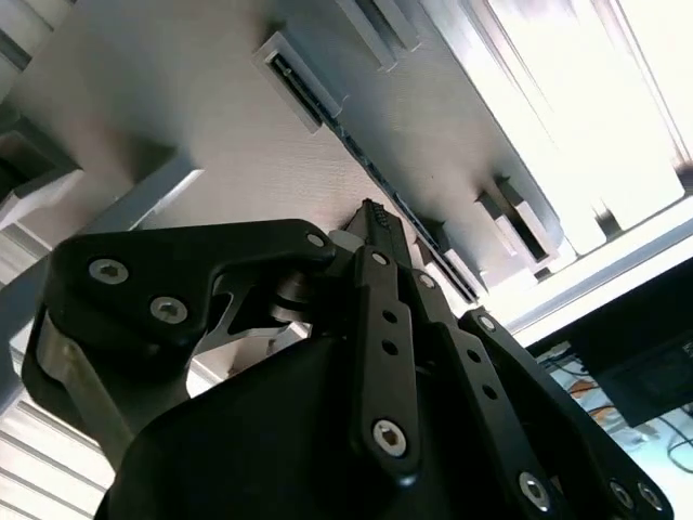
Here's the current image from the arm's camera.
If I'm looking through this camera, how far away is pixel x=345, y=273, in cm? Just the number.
11.9
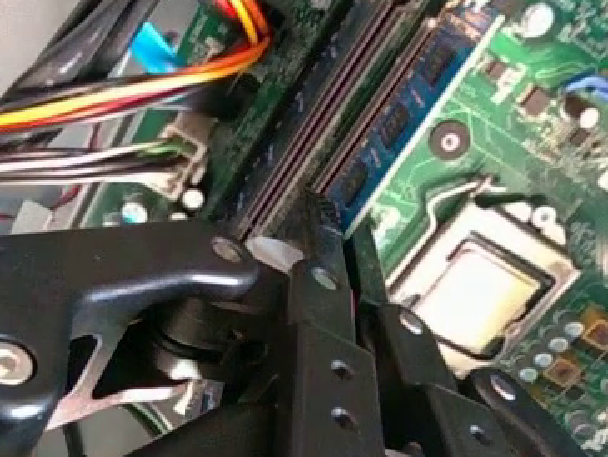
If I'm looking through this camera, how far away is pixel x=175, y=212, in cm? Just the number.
19.9
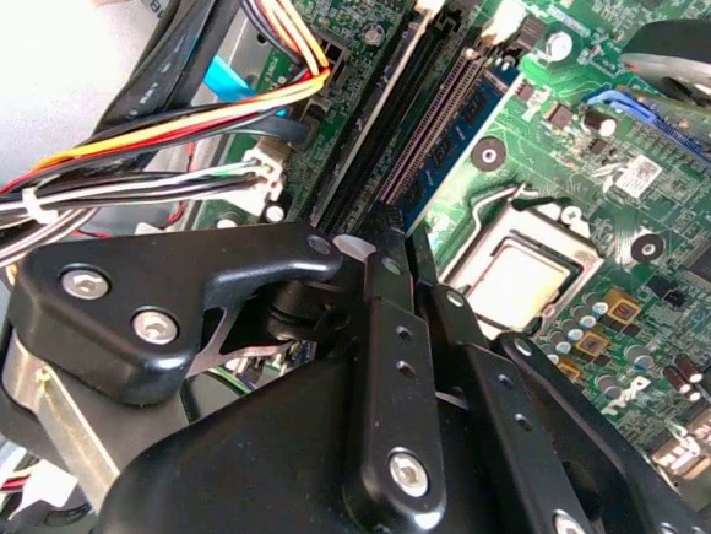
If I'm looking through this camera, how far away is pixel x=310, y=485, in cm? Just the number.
6.6
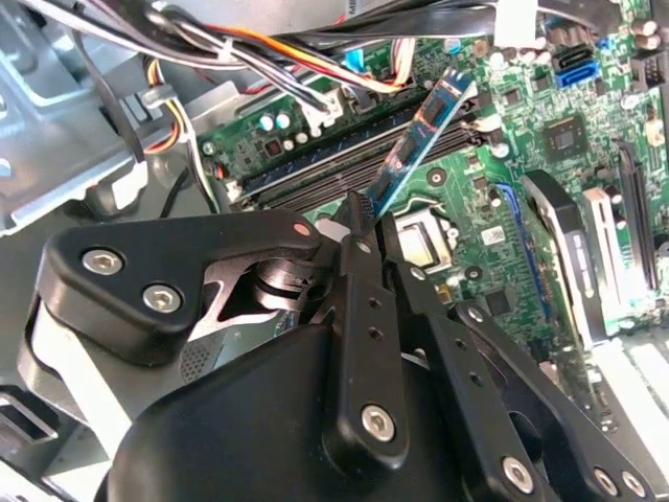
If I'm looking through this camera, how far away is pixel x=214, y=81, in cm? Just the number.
24.7
